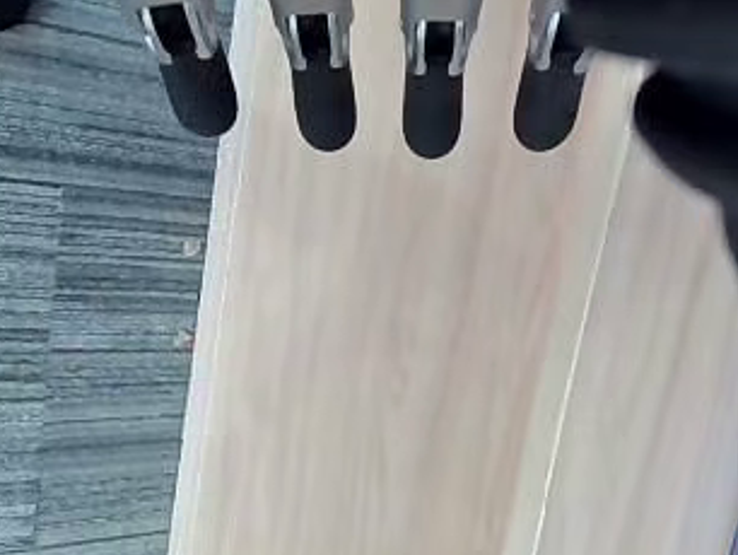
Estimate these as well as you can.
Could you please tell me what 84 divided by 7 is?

It is 12.

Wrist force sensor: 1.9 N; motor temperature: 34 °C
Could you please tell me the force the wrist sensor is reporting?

1.9 N

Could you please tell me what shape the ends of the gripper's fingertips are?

The ends of the fingertips are rounded.

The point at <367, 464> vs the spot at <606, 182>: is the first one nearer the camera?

No

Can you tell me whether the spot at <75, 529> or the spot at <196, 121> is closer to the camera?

The spot at <196, 121>

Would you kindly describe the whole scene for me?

Several robotic fingers reach in from the top of the view, over a pale surface with a wood-like grain. To the left is a grey-blue floor covering with a streaky pattern, and dark parts show at the upper right.

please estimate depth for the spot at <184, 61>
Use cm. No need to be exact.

15 centimetres

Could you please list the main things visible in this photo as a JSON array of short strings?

["robotic fingers with black tips", "pale wood-grain surface", "grey-blue striped carpet"]

